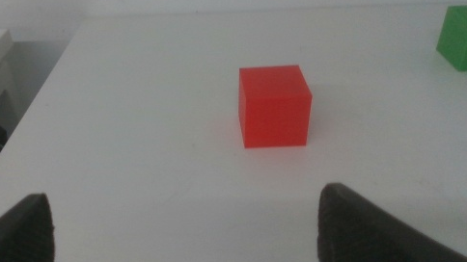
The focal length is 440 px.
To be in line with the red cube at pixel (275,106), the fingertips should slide 0.074 meters right.
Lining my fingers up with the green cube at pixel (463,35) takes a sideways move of 0.286 meters right.
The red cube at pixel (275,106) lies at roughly 0.339 meters from the camera.
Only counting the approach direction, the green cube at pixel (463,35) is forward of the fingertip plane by 0.333 meters.
